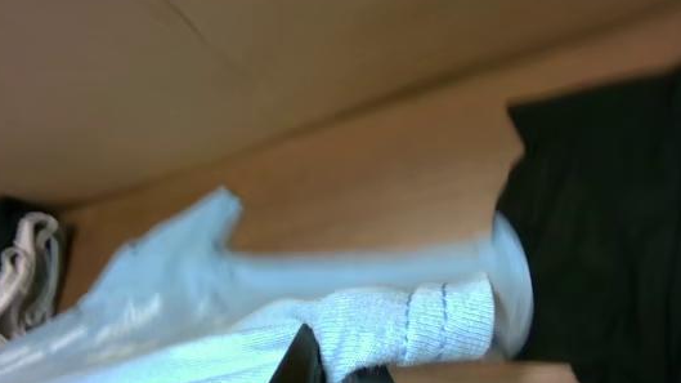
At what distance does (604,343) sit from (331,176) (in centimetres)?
39.0

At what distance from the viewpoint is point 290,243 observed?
0.609m

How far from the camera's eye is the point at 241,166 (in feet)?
2.275

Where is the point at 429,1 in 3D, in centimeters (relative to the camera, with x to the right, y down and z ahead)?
(10.0, -21.4, 47.4)

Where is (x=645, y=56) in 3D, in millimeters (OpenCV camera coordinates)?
(393, -174, 543)

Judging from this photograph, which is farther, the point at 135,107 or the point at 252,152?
the point at 252,152

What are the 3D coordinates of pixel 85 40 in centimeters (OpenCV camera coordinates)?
(-26.4, -15.6, 42.3)

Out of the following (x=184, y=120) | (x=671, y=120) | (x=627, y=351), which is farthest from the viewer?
(x=184, y=120)

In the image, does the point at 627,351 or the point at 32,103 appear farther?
the point at 32,103

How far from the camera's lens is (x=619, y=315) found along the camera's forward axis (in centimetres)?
43.1

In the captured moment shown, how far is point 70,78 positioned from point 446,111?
0.482 meters

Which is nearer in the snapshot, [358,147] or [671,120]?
[671,120]

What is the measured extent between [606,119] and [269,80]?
425 mm

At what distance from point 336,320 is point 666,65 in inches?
24.84

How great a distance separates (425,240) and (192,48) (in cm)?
36.4

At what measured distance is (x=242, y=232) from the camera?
2.107ft

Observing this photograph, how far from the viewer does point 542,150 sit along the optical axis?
52.7 centimetres

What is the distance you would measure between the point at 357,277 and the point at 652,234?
335mm

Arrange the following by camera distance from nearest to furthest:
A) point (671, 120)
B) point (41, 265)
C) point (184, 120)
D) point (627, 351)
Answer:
point (627, 351)
point (671, 120)
point (184, 120)
point (41, 265)

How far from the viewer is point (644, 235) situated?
17.80 inches

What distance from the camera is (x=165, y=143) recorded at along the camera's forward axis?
64.1 centimetres

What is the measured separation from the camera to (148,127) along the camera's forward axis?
588 millimetres

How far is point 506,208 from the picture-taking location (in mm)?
518
